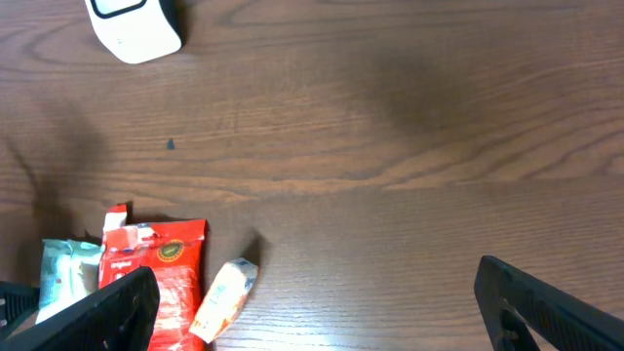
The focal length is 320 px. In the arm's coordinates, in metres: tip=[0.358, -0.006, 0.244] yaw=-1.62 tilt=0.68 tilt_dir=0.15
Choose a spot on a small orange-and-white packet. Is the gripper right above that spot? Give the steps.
Small orange-and-white packet: pixel (219, 310)
Where the gripper would land: (347, 262)
Gap right in the picture ~ -0.119 m
Gap up in the picture ~ -0.044 m
Picture right, in the arm's axes = (cos(yaw), sin(yaw)) = (cos(-1.62), sin(-1.62)) = (-0.049, -0.999)
Picture up, in the arm's axes = (-sin(yaw), cos(yaw)) = (0.999, -0.049)
Move = gap right * picture right + gap up * picture up = -0.119 * (-0.049, -0.999) + (-0.044) * (0.999, -0.049) = (-0.038, 0.121) m
Goal = tip + move = (0.358, -0.006) + (-0.038, 0.121) = (0.320, 0.115) m
Distance to move = sqrt((-0.038)**2 + 0.121**2) = 0.127 m
Lined up (within 0.02 m)? 0.127 >= 0.02, so no
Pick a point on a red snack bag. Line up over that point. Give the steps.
Red snack bag: pixel (157, 245)
Where the gripper would land: (347, 262)
Gap right in the picture ~ -0.210 m
Gap up in the picture ~ 0.017 m
Picture right, in the arm's axes = (cos(yaw), sin(yaw)) = (cos(-1.62), sin(-1.62)) = (-0.049, -0.999)
Picture up, in the arm's axes = (-sin(yaw), cos(yaw)) = (0.999, -0.049)
Move = gap right * picture right + gap up * picture up = -0.210 * (-0.049, -0.999) + 0.017 * (0.999, -0.049) = (0.027, 0.209) m
Goal = tip + move = (0.358, -0.006) + (0.027, 0.209) = (0.385, 0.203) m
Distance to move = sqrt(0.027**2 + 0.209**2) = 0.211 m
Lined up already (within 0.02 m)? 0.211 >= 0.02, so no
